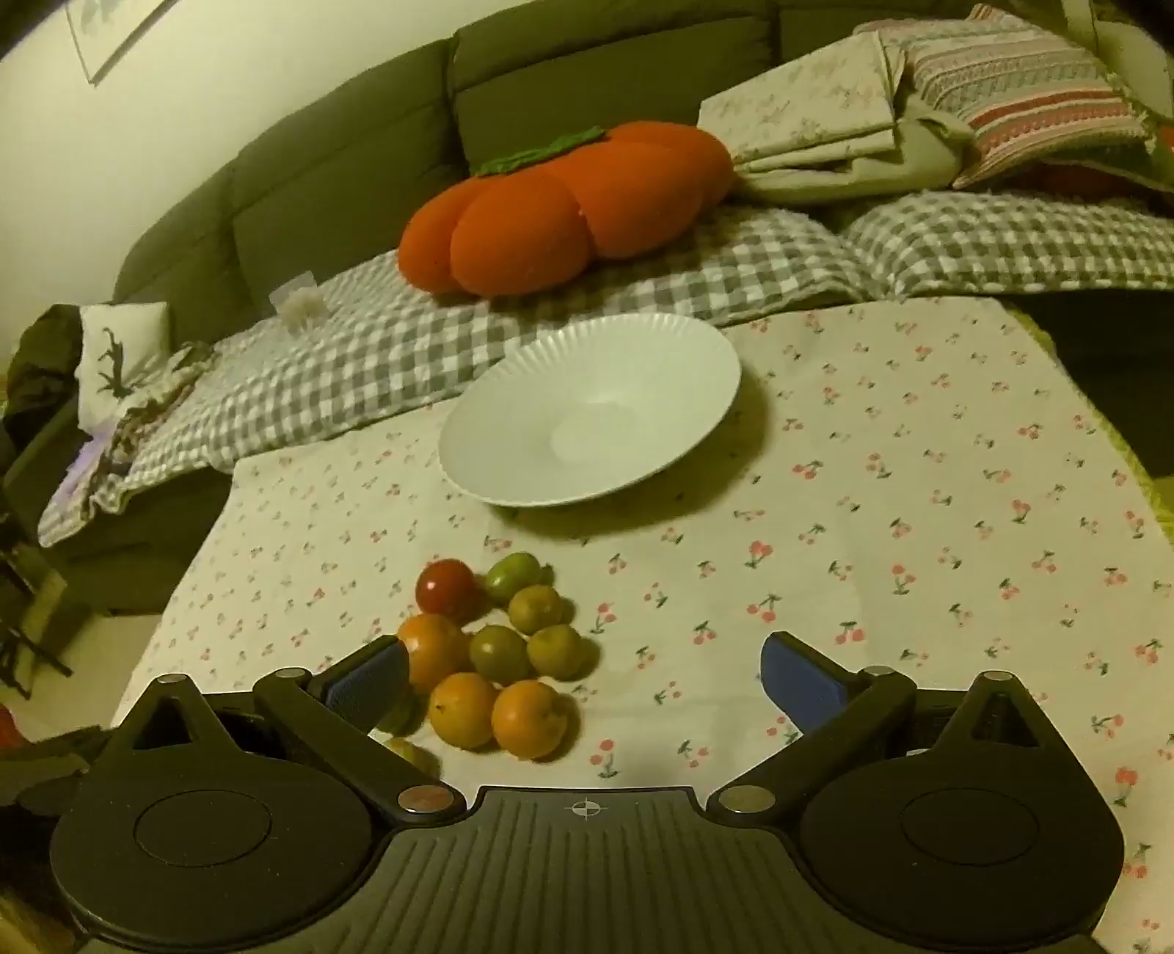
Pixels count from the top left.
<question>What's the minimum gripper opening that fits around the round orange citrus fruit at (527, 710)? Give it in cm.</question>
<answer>3.3 cm.</answer>
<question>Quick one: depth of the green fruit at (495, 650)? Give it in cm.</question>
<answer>26.0 cm.</answer>
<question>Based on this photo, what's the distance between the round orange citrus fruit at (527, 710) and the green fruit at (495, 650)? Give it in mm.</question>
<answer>45 mm.</answer>
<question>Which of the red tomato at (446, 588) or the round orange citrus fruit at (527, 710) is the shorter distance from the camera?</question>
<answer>The round orange citrus fruit.</answer>
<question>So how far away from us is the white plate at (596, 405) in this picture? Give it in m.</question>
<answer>0.409 m.</answer>
